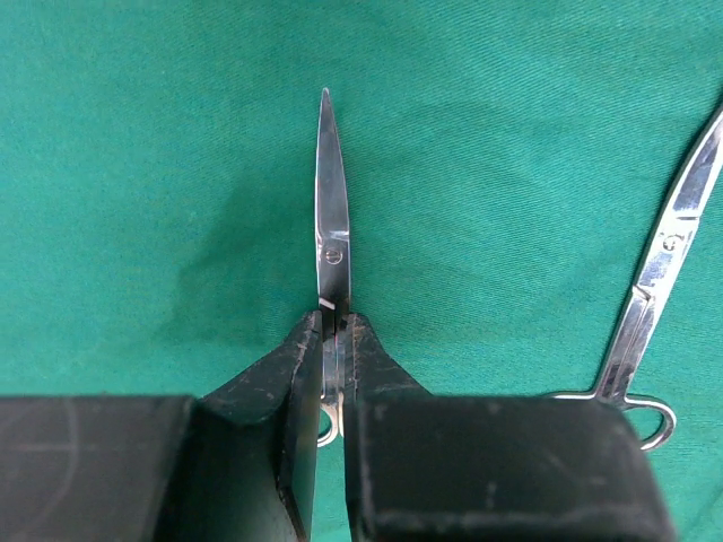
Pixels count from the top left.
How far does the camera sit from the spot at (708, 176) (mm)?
The spot at (708, 176) has a depth from the camera of 113 mm.
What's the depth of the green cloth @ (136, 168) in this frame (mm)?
The green cloth @ (136, 168) appears at a camera distance of 128 mm.
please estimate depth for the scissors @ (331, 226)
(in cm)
The scissors @ (331, 226) sits 13.0 cm from the camera.
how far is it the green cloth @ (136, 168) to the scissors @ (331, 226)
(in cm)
A straight line from the green cloth @ (136, 168) to the scissors @ (331, 226) would be 5.9 cm long.
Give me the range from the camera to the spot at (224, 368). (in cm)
Relative to the camera, the spot at (224, 368) sits at a depth of 16.5 cm.
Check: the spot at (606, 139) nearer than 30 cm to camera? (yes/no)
yes
